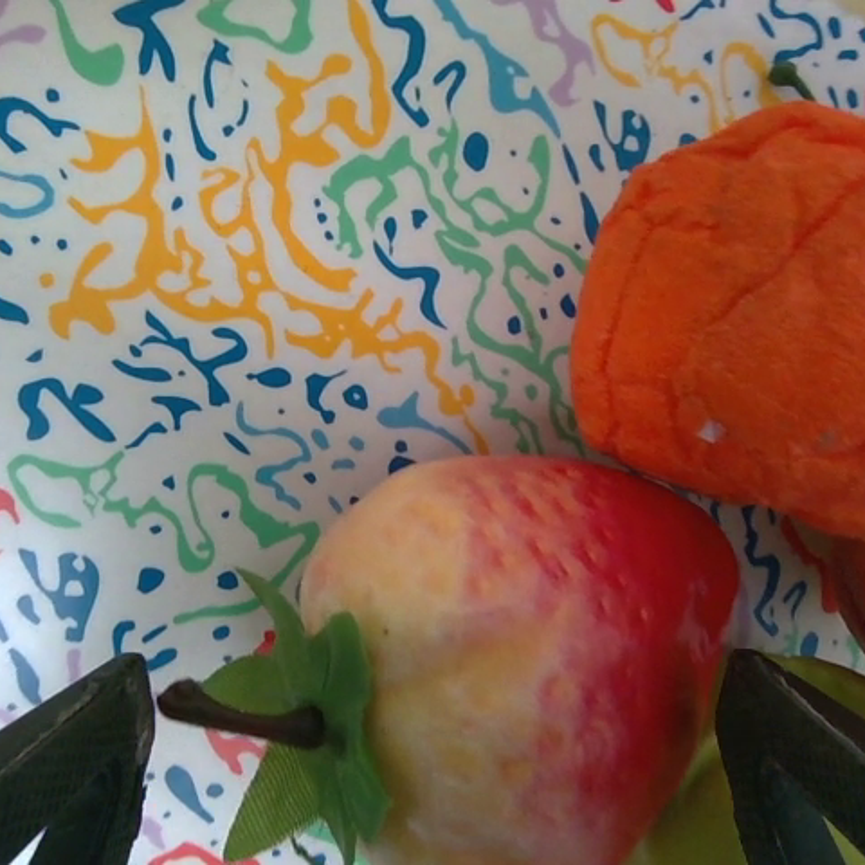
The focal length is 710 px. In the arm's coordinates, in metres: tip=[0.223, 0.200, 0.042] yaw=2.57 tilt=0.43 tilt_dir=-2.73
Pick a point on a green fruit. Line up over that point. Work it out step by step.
Green fruit: pixel (694, 833)
Going straight down, the gripper lands at: (438, 691)
Offset right in the picture ≈ 0.034 m
Offset up in the picture ≈ -0.022 m
Picture right, in the arm's axes = (cos(yaw), sin(yaw)) = (cos(2.57), sin(2.57)) = (-0.841, 0.541)
Picture up, in the arm's axes = (-sin(yaw), cos(yaw)) = (-0.541, -0.841)
Move = offset right × picture right + offset up × picture up = 0.034 × (-0.841, 0.541) + (-0.022) × (-0.541, -0.841) = (-0.017, 0.037) m
Goal = tip + move = (0.223, 0.200) + (-0.017, 0.037) = (0.206, 0.237) m
Distance to move = √((-0.017)² + 0.037²) = 0.041 m
Already lined up (within 0.02 m)? 0.041 ≥ 0.02, so no
